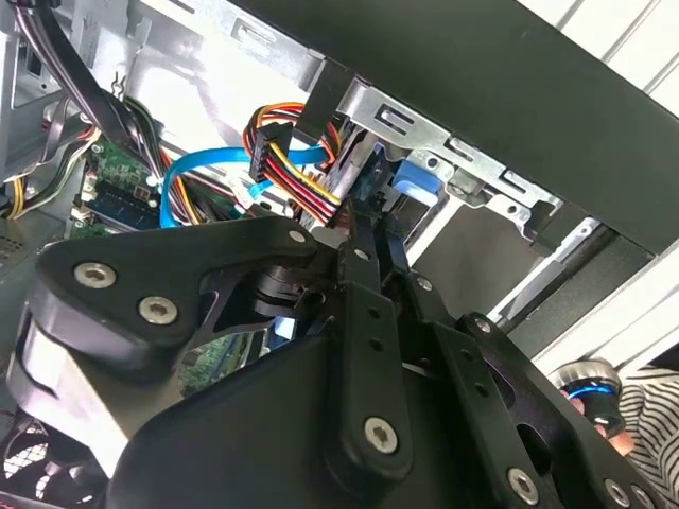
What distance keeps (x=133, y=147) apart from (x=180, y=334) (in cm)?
19.9

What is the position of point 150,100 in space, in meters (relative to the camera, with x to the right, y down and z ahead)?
(-0.134, -0.108, 0.298)

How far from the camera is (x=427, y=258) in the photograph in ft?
0.998

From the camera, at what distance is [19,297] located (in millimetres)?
325

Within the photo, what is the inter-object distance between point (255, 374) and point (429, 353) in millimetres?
47

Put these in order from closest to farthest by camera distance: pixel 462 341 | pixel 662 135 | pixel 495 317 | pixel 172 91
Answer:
pixel 462 341 → pixel 662 135 → pixel 495 317 → pixel 172 91

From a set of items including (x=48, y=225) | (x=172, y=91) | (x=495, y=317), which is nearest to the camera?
(x=495, y=317)

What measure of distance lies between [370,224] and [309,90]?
0.050 m

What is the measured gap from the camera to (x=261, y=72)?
0.283 meters

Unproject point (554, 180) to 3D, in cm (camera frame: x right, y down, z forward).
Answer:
(6.8, -2.2, 13.1)

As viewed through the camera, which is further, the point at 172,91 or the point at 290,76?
the point at 172,91

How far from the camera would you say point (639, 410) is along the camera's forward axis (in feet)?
1.414

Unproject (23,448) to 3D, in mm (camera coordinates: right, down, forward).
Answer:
(-250, 157, 330)

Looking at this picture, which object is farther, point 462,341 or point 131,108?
point 131,108

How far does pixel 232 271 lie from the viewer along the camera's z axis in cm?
9.6

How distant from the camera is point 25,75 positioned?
21.0cm

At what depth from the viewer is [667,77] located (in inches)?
10.91

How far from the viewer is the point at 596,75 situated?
0.372 ft

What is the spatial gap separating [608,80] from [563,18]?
0.190 meters

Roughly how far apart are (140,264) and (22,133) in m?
0.197

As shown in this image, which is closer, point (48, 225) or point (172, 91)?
point (172, 91)

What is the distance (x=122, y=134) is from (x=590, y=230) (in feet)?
0.688

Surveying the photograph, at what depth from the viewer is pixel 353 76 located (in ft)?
0.400
